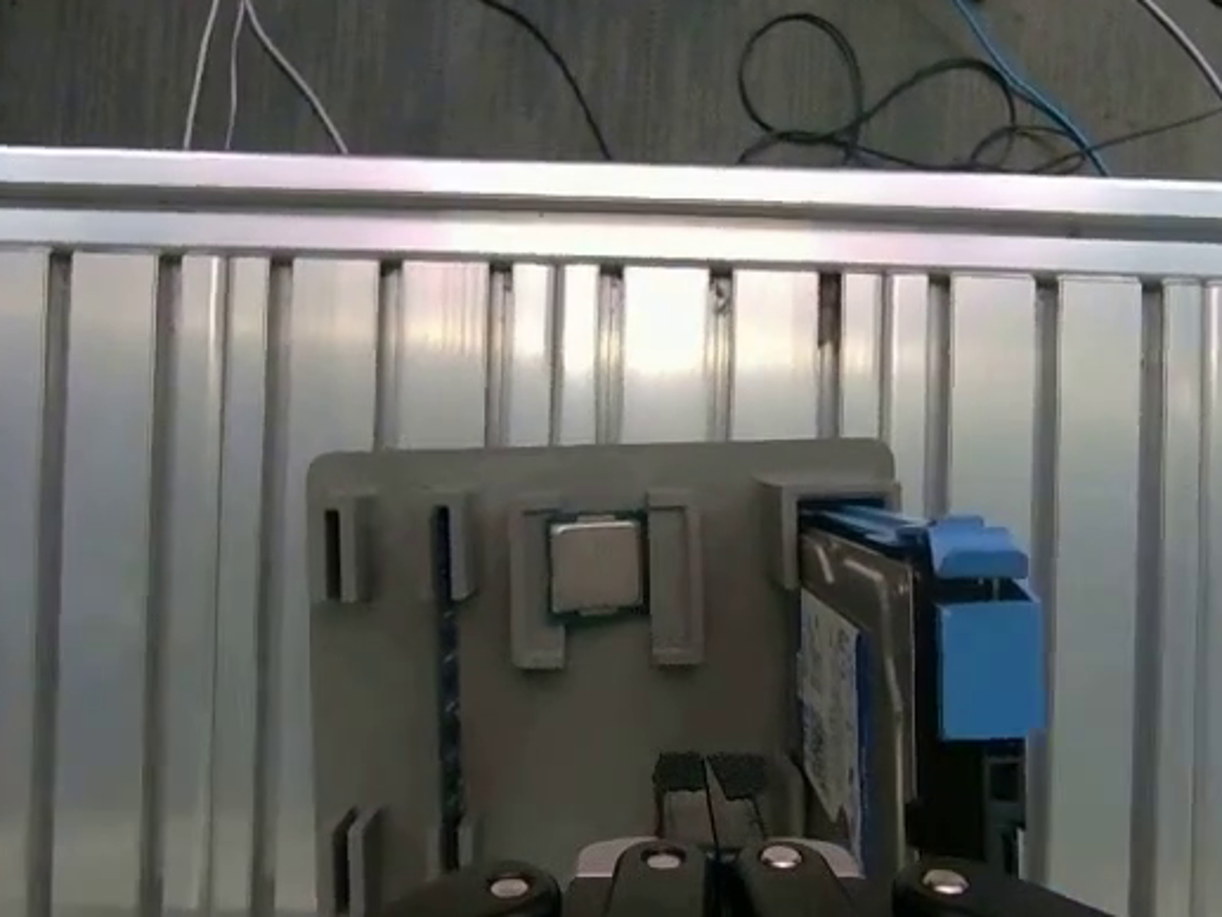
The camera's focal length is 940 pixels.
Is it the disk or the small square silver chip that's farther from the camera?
small square silver chip
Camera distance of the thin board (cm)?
31.6
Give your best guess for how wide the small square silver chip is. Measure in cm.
3.2
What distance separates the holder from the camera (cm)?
32.8
